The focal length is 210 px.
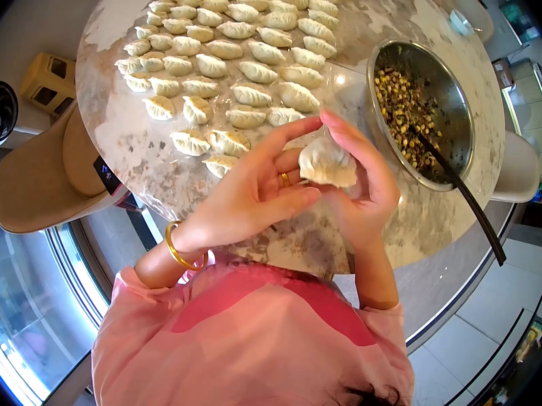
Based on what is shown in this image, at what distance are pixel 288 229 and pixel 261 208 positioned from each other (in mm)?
159

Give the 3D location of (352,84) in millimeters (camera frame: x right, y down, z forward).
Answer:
(141, -200, 294)

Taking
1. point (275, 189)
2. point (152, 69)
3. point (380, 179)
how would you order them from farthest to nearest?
point (152, 69) → point (275, 189) → point (380, 179)

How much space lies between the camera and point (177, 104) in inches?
11.10

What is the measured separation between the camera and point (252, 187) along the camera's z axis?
0.166m

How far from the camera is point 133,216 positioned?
3.108 feet

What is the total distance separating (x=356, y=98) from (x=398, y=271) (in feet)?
4.307

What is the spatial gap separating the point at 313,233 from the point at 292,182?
0.138 metres

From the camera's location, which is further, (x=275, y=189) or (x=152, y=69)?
(x=152, y=69)

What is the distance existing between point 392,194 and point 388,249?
212 millimetres

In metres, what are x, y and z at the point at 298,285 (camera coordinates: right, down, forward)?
(0.041, 0.120, 0.284)

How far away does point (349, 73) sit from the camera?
293mm

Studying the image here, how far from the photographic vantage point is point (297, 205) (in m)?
0.158

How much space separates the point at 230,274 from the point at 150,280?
116mm

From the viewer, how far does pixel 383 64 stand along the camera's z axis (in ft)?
0.837

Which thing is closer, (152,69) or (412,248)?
(152,69)

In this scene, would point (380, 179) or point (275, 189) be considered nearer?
point (380, 179)

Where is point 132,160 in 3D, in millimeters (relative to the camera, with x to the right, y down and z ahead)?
(-228, -69, 284)

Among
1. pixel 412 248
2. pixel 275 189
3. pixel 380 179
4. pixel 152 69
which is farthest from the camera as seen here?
pixel 412 248

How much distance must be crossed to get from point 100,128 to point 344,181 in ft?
1.345

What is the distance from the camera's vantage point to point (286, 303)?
0.223m

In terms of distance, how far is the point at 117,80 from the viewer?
0.860ft

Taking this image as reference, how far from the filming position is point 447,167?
23.3cm
